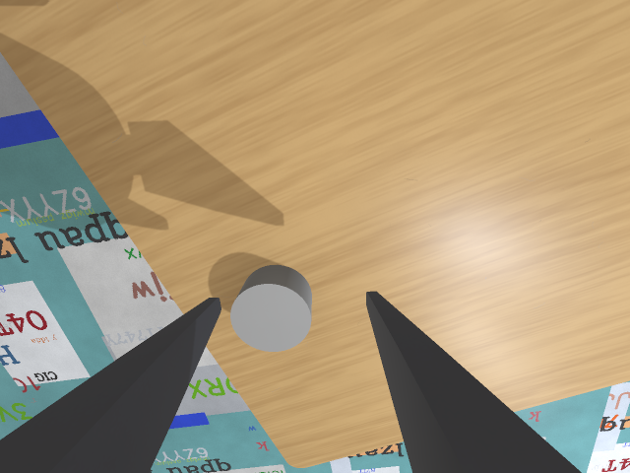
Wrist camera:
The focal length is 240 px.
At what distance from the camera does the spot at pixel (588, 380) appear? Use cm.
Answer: In this image, the depth of the spot at pixel (588, 380) is roughly 20.4cm.
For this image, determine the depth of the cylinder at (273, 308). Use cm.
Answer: Along the camera's viewing axis, the cylinder at (273, 308) is 15.2cm out.
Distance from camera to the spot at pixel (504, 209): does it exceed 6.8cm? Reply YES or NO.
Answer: YES
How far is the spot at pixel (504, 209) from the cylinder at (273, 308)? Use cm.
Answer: The actual distance between the spot at pixel (504, 209) and the cylinder at (273, 308) is close to 16.1cm.
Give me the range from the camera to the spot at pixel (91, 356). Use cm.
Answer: The z-distance from the camera to the spot at pixel (91, 356) is 19.9cm.
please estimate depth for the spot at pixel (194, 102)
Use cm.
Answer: The range from the camera to the spot at pixel (194, 102) is 13.9cm.
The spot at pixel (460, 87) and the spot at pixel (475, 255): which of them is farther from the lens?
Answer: Seen from the camera, of the spot at pixel (460, 87) and the spot at pixel (475, 255) the further one is the spot at pixel (475, 255).
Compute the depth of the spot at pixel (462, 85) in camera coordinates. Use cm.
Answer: The camera's distance to the spot at pixel (462, 85) comes out to 13.6cm.
